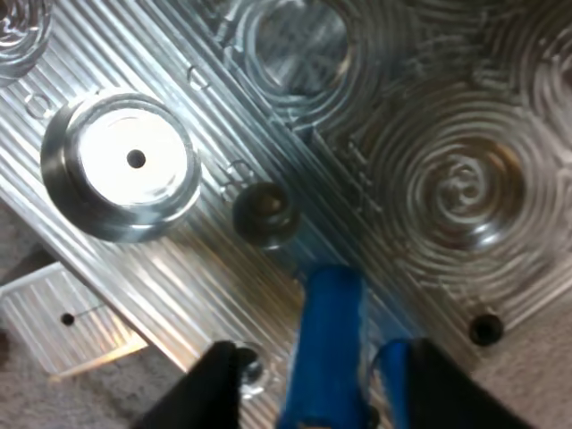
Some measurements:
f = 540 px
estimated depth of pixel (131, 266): 15 cm
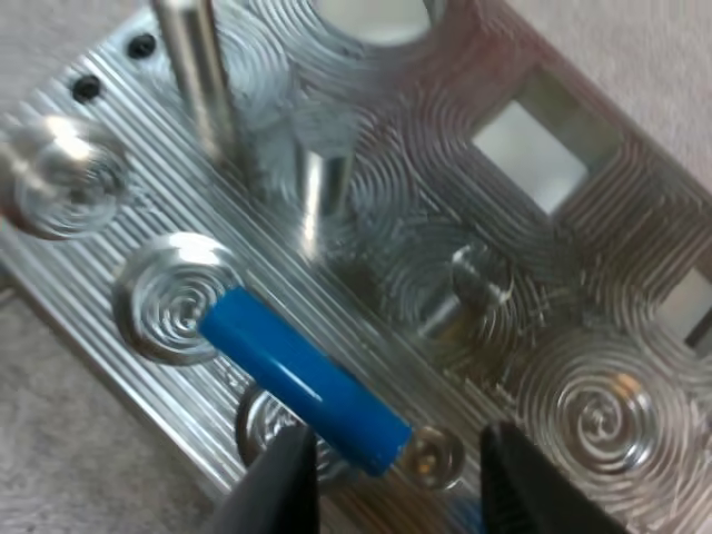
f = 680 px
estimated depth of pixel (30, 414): 24 cm
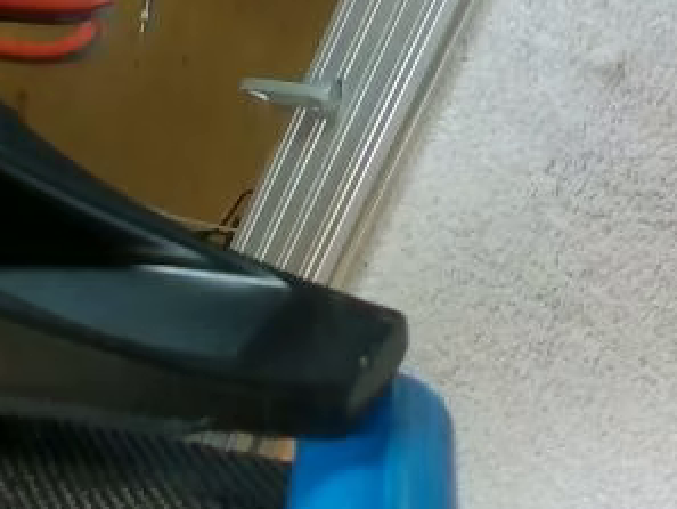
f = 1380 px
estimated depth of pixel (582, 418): 51 cm
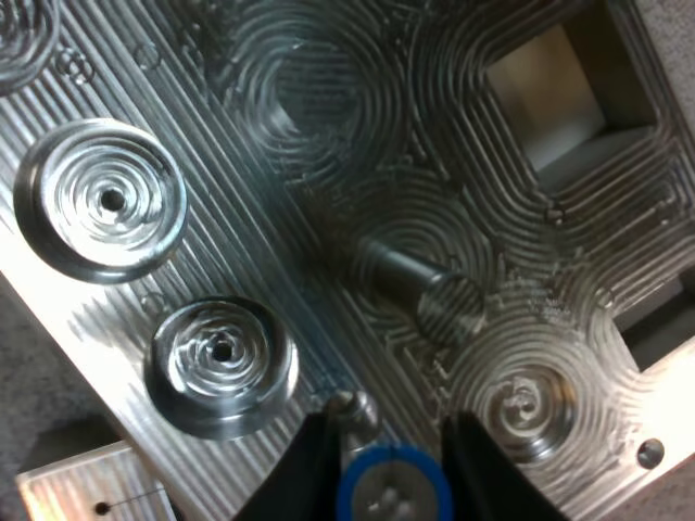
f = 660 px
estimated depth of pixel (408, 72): 18 cm
